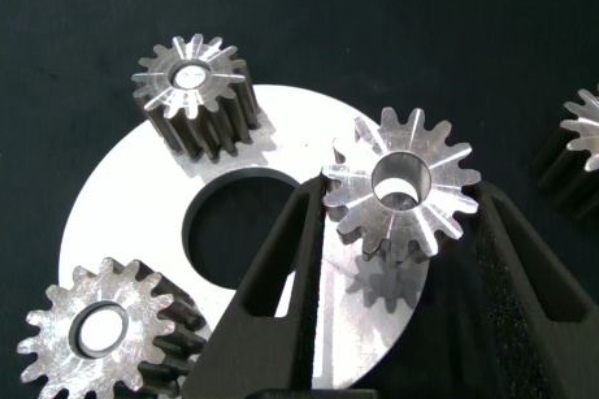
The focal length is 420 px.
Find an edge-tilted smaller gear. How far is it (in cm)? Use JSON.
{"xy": [129, 296], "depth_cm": 11.5}
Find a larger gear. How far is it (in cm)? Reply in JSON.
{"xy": [396, 157], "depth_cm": 11.6}
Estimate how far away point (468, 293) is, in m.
0.154
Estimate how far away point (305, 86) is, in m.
0.193
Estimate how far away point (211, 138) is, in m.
0.151
